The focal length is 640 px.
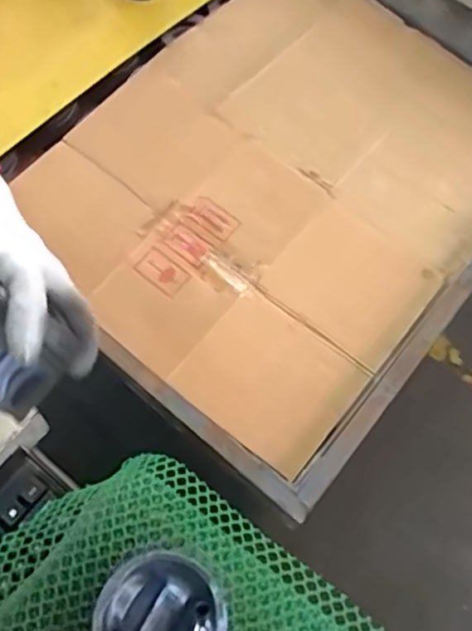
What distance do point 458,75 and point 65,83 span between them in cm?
57.6

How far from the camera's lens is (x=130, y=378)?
0.636 metres

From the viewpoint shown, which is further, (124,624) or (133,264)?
(133,264)

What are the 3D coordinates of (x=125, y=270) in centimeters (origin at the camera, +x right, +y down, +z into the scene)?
(-13.2, -5.4, 75.1)

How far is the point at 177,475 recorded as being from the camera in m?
0.527

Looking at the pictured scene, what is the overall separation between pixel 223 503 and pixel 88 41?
708 mm

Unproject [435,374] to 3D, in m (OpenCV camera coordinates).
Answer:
(0.435, 0.130, 1.431)

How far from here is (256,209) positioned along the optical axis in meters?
0.784

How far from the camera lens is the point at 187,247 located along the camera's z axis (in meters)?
0.766

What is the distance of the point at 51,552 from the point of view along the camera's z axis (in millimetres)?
489

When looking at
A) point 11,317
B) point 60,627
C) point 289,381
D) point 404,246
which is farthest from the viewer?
point 404,246

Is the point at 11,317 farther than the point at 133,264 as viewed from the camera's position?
No

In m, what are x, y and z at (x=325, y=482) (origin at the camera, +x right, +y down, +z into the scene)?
(0.085, 0.160, 0.620)

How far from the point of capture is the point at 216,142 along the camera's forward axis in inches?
32.28

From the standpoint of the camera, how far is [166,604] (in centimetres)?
45.7

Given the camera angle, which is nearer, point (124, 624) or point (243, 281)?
point (124, 624)

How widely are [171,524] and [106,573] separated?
2.39 inches

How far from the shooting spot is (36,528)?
509 millimetres

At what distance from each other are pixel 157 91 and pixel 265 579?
0.629 m

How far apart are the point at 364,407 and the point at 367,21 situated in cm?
63.2

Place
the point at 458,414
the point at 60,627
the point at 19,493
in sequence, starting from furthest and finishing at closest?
the point at 458,414 → the point at 19,493 → the point at 60,627

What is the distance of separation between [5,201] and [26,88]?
1.663 ft

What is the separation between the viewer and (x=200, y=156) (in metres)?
0.812
